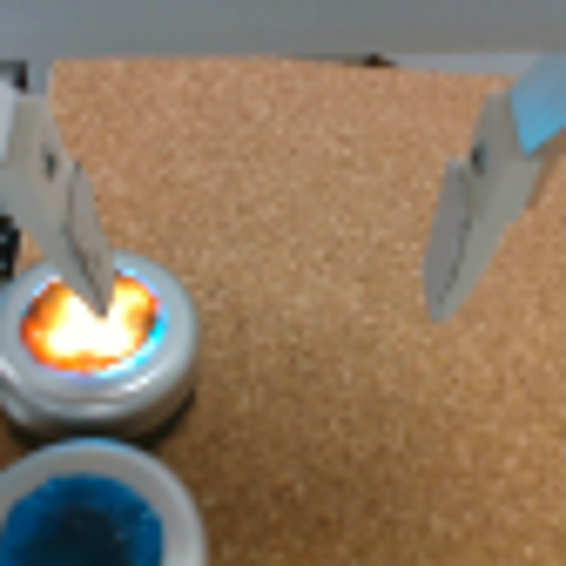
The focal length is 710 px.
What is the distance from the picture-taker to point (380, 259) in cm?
32.1

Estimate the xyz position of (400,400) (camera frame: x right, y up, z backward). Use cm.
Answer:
(4.3, -4.6, -27.7)

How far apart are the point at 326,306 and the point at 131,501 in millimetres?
129

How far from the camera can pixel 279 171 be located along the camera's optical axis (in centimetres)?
34.6

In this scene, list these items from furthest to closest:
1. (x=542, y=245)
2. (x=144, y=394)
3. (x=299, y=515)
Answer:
(x=542, y=245) → (x=299, y=515) → (x=144, y=394)

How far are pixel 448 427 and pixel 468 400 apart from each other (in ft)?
0.052

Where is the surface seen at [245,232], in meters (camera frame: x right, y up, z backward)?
(-0.020, 0.023, -0.318)

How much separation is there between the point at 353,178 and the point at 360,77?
84 millimetres

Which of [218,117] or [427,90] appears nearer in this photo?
[218,117]

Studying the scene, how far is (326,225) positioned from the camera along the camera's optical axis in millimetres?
328

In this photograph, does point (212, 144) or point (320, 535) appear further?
point (212, 144)

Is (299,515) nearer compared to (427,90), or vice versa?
(299,515)

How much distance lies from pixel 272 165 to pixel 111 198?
80 mm

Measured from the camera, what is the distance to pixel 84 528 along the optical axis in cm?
19.0

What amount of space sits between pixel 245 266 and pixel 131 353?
0.092 m

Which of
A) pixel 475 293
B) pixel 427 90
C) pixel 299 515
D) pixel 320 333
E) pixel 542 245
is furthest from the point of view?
pixel 427 90

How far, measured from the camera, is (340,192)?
34.3cm

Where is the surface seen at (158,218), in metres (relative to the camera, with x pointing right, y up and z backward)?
(-0.058, 0.029, -0.315)

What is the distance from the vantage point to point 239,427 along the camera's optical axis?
0.852ft

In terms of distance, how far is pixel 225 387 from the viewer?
269 millimetres

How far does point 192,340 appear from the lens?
23.7 cm

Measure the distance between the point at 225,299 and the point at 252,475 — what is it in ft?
0.251

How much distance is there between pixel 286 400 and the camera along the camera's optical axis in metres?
0.269
